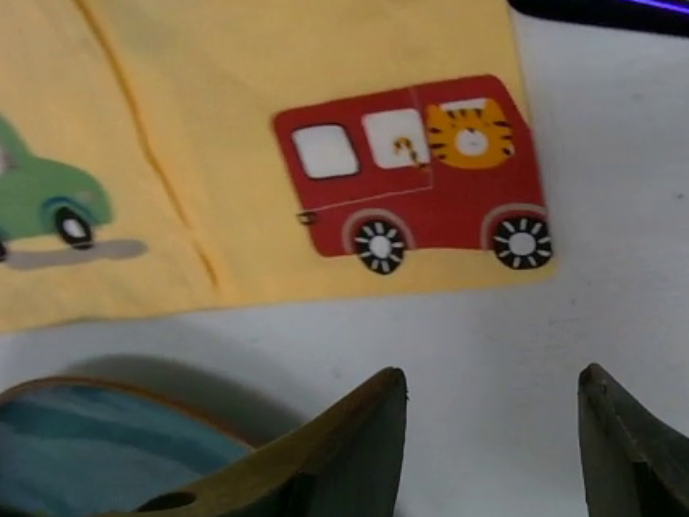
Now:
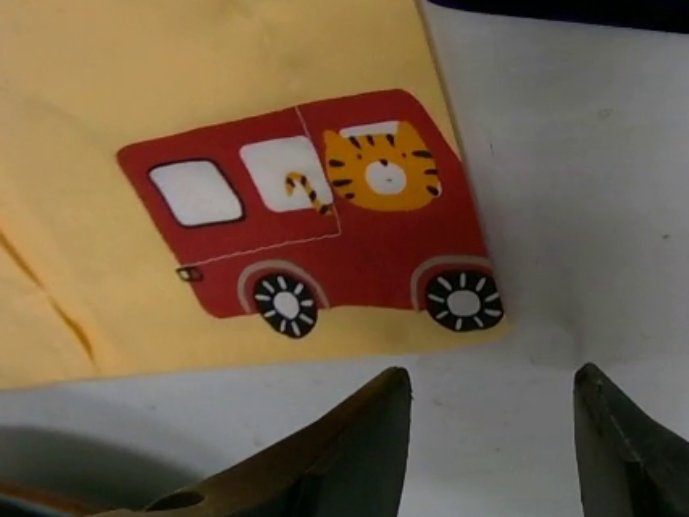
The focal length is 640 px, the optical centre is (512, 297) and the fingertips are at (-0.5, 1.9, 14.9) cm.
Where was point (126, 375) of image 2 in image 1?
[240, 306]
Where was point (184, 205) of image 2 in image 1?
[314, 161]
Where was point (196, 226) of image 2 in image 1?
[320, 179]
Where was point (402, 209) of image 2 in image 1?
[481, 167]
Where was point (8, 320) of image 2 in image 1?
[156, 255]
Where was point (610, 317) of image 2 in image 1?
[635, 261]
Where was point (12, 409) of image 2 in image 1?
[140, 336]
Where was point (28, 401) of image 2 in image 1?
[157, 328]
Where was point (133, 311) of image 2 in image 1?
[256, 249]
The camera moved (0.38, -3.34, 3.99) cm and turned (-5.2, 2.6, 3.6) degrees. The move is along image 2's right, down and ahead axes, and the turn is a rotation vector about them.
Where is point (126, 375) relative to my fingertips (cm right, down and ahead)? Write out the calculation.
In image 1: (240, 306)
Lens distortion: small
Corrected for the turn = (240, 306) rotated by (5.2, -2.6, -3.6) degrees = (204, 266)
Disparity in y = 266 - 375 = -109 px
Pixels from centre = 266 - 297 = -31 px
Depth = (focal length * move down - pixels from centre * move ahead) / disparity = (640 * (-3.34) - (-31) * 3.99) / (-109) = (-2137.6 - (-123.69)) / (-109) = -2013.91 / (-109) = 18.5 cm
Right of the camera = (x - centre x) * depth / focal length = (126 - 512) * 18.5 / 640 = -11.2 cm
Down from the camera = (y - centre y) * depth / focal length = (375 - 297) * 18.5 / 640 = 2.3 cm
Offset = (right, down, depth) - fingertips = (-11.2, 2.3, 18.5) - (-0.5, 1.9, 14.9) = (-10.7, 0.4, 3.6) cm
Is that point where the fingertips would close? no
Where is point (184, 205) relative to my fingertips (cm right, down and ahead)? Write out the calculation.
In image 1: (314, 161)
Lens distortion: small
Corrected for the turn = (314, 161) rotated by (5.2, -2.6, -3.6) degrees = (266, 111)
Disparity in y = 111 - 205 = -94 px
Pixels from centre = 111 - 297 = -186 px
Depth = (focal length * move down - pixels from centre * move ahead) / disparity = (640 * (-3.34) - (-186) * 3.99) / (-94) = (-2137.6 - (-742.14)) / (-94) = -1395.46 / (-94) = 14.8 cm
Right of the camera = (x - centre x) * depth / focal length = (184 - 512) * 14.8 / 640 = -7.6 cm
Down from the camera = (y - centre y) * depth / focal length = (205 - 297) * 14.8 / 640 = -2.1 cm
Offset = (right, down, depth) - fingertips = (-7.6, -2.1, 14.8) - (-0.5, 1.9, 14.9) = (-7.1, -4.0, -0.1) cm
Is that point where the fingertips would close? no
